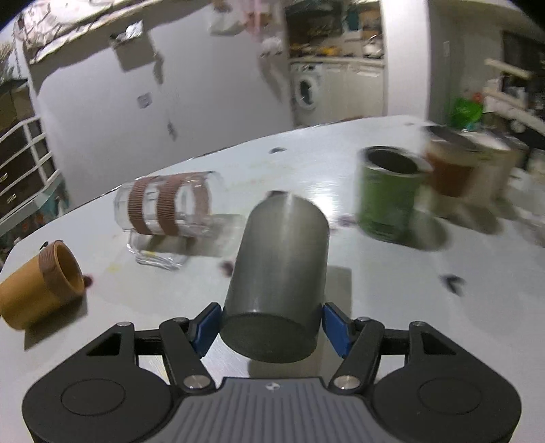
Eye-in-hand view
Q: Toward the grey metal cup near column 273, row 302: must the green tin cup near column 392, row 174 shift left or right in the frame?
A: left
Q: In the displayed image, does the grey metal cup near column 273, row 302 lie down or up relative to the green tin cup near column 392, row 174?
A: down
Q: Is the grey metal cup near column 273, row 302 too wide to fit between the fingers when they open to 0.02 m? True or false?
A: true
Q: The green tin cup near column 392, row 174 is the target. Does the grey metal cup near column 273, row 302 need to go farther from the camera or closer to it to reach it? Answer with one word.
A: farther
